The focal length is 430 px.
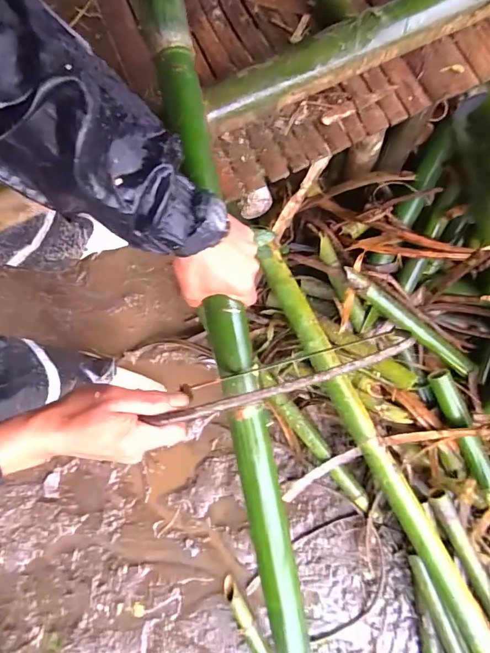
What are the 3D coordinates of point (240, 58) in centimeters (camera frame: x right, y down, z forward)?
(-0.6, -38.5, 61.5)

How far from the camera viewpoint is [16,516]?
1.068m

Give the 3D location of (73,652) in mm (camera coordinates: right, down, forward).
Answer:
(-403, 765, 1004)

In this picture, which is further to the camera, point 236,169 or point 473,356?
point 473,356

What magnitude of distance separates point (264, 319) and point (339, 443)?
1.158ft

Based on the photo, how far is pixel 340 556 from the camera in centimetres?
101.4

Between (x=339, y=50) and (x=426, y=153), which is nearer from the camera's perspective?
(x=339, y=50)

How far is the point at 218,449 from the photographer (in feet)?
3.500

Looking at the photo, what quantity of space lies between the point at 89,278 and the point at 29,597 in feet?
2.642

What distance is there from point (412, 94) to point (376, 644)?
113.9 cm

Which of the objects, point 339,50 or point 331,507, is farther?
point 331,507

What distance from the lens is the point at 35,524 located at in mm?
1070

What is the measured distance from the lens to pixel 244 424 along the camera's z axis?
0.503 m

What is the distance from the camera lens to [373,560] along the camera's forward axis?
3.294ft

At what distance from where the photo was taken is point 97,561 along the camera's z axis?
3.443 feet

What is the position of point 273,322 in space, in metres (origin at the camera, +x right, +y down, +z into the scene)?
(0.071, -0.009, 1.053)

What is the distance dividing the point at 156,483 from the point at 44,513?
291mm

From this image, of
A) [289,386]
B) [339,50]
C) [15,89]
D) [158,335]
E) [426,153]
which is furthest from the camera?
[158,335]

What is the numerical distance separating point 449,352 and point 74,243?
90.5cm

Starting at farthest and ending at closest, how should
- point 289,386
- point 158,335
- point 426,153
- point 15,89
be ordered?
point 158,335
point 426,153
point 289,386
point 15,89

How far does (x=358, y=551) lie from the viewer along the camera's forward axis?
1.008 metres

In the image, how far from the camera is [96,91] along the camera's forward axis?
0.987ft

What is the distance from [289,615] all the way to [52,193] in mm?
528
